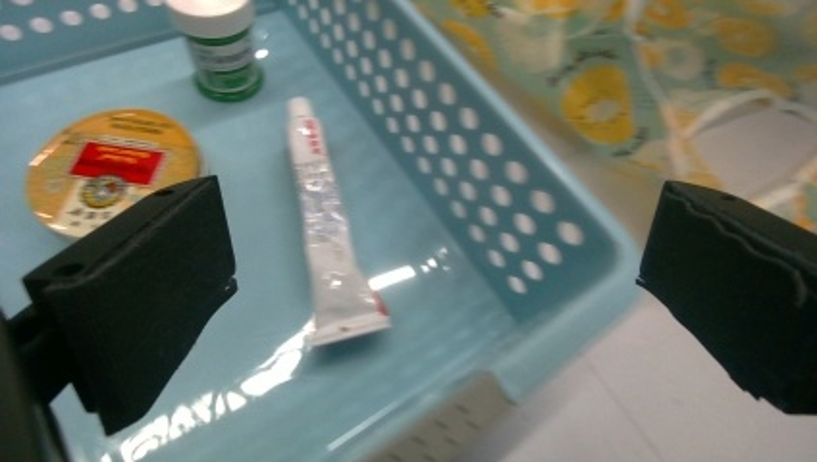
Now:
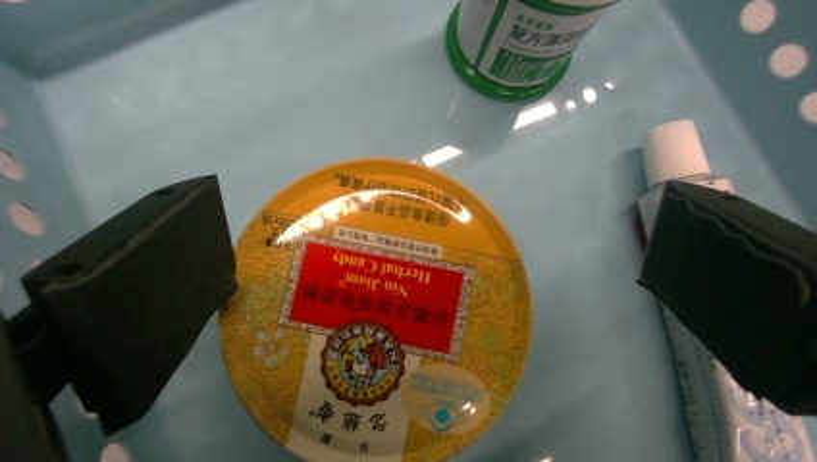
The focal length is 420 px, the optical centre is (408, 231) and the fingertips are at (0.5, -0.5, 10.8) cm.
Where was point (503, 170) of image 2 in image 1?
[221, 132]
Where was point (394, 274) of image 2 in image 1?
[130, 154]
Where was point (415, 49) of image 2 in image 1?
[174, 83]
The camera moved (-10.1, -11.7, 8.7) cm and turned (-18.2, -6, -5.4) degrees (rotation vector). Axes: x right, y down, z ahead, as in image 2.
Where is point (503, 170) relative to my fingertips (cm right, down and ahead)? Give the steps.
In image 1: (221, 132)
Lens distortion: small
With the camera's turn undone = (221, 132) rotated by (18.2, 6, 5.4) degrees = (267, -36)
Parallax in x = 267 − 503 = -236 px
Pixels from centre = 267 − 408 = -141 px
Depth = (focal length × move right − pixels from centre × move ahead) ÷ parallax = (420 × (-10.1) − (-141) × 8.7) ÷ (-236) = (-4242 − (-1226.7)) ÷ (-236) = -3015.3 ÷ (-236) = 12.8 cm
Right of the camera = (x − centre x) × depth ÷ focal length = (503 − 408) × 12.8 ÷ 420 = 2.9 cm
Down from the camera = (y − centre y) × depth ÷ focal length = (170 − 231) × 12.8 ÷ 420 = -1.9 cm
From the fingertips = (right, down, depth) − fingertips = (2.9, -1.9, 12.8) − (0.5, -0.5, 10.8) = (2.4, -1.4, 2.0) cm
Between the fingers? no
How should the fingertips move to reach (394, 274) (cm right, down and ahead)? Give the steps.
In image 1: (130, 154)
Lens distortion: small
With the camera's turn undone = (130, 154) rotated by (18.2, 6, 5.4) degrees = (175, -14)
Parallax in y = -14 − 274 = -288 px
Pixels from centre = -14 − 231 = -245 px
Depth = (focal length × move down − pixels from centre × move ahead) ÷ parallax = (420 × (-11.7) − (-245) × 8.7) ÷ (-288) = (-4914 − (-2131.5)) ÷ (-288) = -2782.5 ÷ (-288) = 9.7 cm
Right of the camera = (x − centre x) × depth ÷ focal length = (394 − 408) × 9.7 ÷ 420 = -0.3 cm
Down from the camera = (y − centre y) × depth ÷ focal length = (274 − 231) × 9.7 ÷ 420 = 1.0 cm
From the fingertips = (right, down, depth) − fingertips = (-0.3, 1.0, 9.7) − (0.5, -0.5, 10.8) = (-0.8, 1.5, -1.1) cm
Between the fingers? maybe
